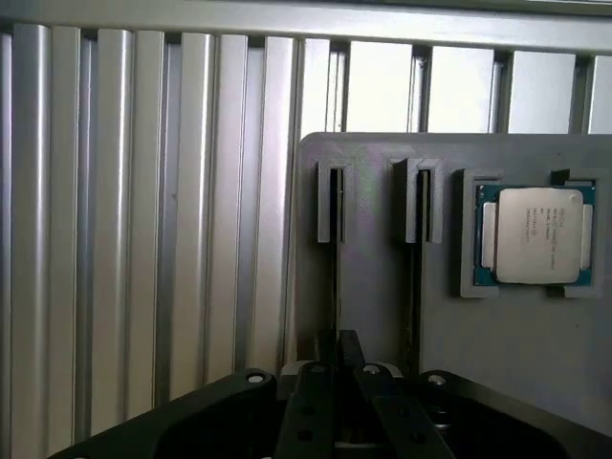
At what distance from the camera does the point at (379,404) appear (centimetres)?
Approx. 8.6cm.
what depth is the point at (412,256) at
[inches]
Approx. 6.7in.
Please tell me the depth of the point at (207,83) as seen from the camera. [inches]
Approx. 7.1in.
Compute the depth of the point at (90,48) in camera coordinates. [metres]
Approx. 0.182m.
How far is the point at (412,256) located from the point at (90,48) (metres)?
Approx. 0.184m.
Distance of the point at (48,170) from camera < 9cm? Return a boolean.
False
